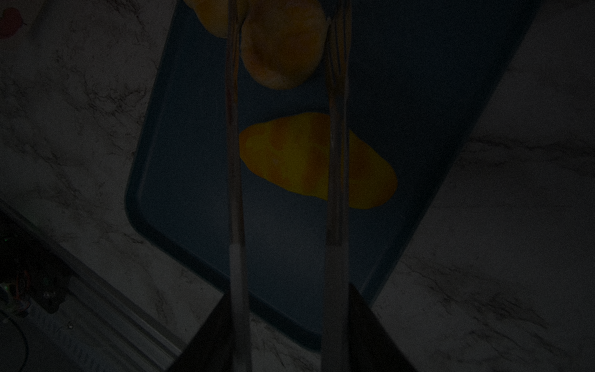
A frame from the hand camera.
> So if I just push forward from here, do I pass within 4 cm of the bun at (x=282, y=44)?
No
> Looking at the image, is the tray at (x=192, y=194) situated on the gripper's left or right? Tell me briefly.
Left for the tray at (x=192, y=194).
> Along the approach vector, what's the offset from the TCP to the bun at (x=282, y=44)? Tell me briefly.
11.0 cm in the pointing direction.
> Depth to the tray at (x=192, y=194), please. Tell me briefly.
About 22.1 cm.
